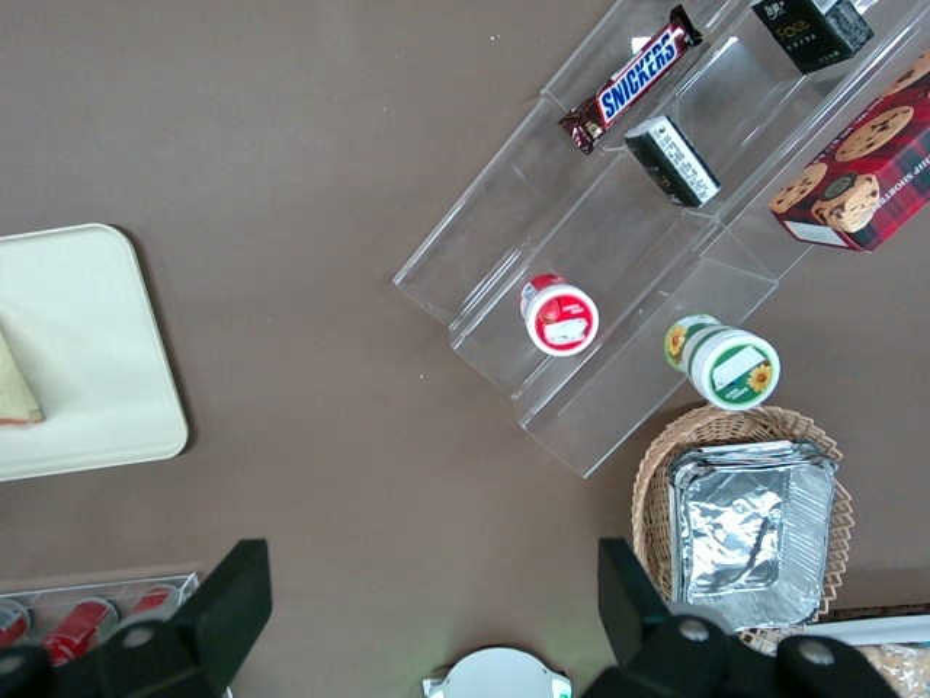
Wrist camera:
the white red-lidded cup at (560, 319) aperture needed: 4.9 cm
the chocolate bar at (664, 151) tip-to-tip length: 7.2 cm
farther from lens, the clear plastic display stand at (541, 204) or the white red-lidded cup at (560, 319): the clear plastic display stand
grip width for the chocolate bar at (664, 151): 3.8 cm
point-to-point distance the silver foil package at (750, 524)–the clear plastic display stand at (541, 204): 40.4 cm
